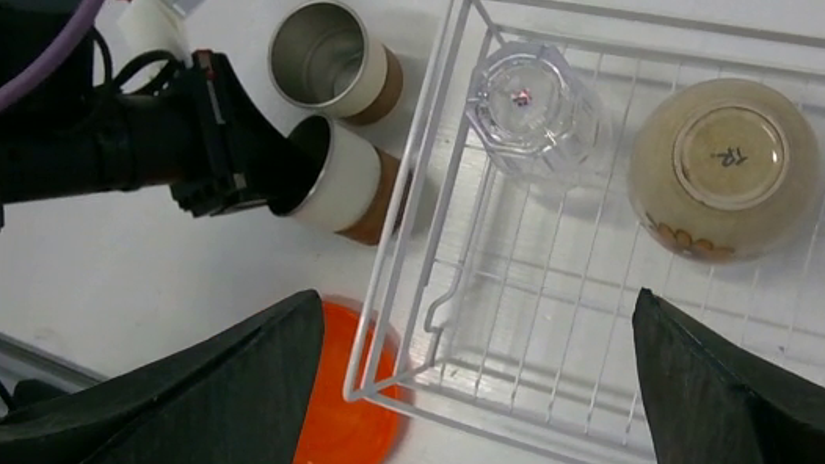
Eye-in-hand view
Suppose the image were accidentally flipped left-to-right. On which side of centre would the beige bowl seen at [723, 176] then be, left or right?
left
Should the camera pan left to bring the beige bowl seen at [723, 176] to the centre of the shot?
no
